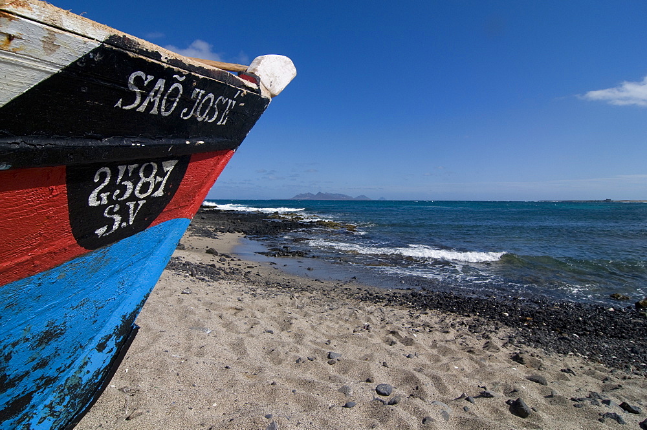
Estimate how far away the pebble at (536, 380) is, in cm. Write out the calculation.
Edge pixels: (526, 376), (547, 384)
True size ≈ 26.8 cm
Size in pixels = √((547 − 526)² + (384 − 376)²) = 22 px
Focal length ≈ 330 px
Depth = focal length × true size ÷ size in pixels = 330 × 26.8 ÷ 22 = 402.0 cm
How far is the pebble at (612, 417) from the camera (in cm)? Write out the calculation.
Edge pixels: (599, 419), (625, 422)
True size ≈ 25.2 cm
Size in pixels = √((625 − 599)² + (422 − 419)²) = 26 px
Depth = focal length × true size ÷ size in pixels = 330 × 25.2 ÷ 26 = 319.8 cm
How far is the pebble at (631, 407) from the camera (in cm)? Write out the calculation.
Edge pixels: (619, 404), (640, 412)
True size ≈ 22.8 cm
Size in pixels = √((640 − 619)² + (412 − 404)²) = 22 px
Depth = focal length × true size ÷ size in pixels = 330 × 22.8 ÷ 22 = 342.0 cm
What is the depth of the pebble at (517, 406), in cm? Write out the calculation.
Edge pixels: (509, 399), (525, 418)
True size ≈ 23.1 cm
Size in pixels = √((525 − 509)² + (418 − 399)²) = 25 px
Depth = focal length × true size ÷ size in pixels = 330 × 23.1 ÷ 25 = 304.9 cm
